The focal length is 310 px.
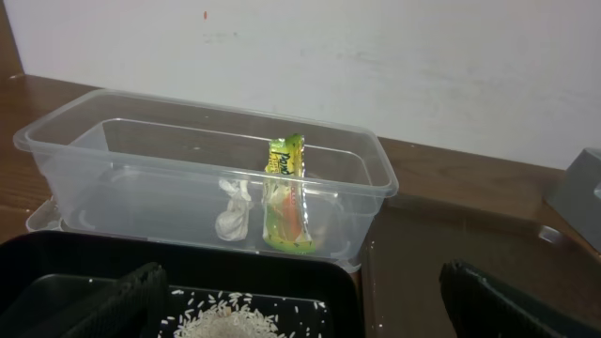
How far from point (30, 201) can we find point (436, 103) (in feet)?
2.039

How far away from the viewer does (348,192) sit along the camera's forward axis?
0.258m

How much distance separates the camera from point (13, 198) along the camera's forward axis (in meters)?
0.319

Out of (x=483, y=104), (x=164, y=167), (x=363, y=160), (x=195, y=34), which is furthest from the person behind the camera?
(x=483, y=104)

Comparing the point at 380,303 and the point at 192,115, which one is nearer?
the point at 380,303

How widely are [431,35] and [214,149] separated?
1.350ft

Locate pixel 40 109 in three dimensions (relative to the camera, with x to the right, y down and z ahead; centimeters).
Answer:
(-41.7, -9.6, 47.9)

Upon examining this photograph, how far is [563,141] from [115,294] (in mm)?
791

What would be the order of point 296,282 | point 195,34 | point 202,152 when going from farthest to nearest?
point 195,34 → point 202,152 → point 296,282

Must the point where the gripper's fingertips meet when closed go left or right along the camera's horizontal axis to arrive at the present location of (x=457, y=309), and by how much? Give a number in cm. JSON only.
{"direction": "right", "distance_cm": 4.6}

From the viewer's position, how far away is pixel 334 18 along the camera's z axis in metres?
0.508

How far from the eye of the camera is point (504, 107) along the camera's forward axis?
22.80 inches

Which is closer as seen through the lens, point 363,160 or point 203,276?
point 203,276

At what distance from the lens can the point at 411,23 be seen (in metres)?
0.510

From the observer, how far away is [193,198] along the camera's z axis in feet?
0.875

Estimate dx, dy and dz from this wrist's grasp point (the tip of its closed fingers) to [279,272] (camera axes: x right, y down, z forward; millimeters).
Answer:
(-20, 56, 169)

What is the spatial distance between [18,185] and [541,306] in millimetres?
457

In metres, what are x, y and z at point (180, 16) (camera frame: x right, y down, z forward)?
(-0.207, -0.259, 0.512)

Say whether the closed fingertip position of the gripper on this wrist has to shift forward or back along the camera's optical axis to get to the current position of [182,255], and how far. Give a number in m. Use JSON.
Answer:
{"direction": "forward", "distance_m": 0.157}

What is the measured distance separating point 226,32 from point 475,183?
500mm

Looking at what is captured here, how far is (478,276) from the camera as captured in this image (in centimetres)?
7.9

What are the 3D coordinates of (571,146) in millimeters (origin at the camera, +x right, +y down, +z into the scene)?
(547, -46, 616)

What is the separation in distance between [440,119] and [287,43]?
1.071 feet

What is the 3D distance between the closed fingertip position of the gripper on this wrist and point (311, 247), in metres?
0.212

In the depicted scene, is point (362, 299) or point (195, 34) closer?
point (362, 299)

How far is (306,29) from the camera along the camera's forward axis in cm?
51.7

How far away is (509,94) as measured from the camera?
567mm
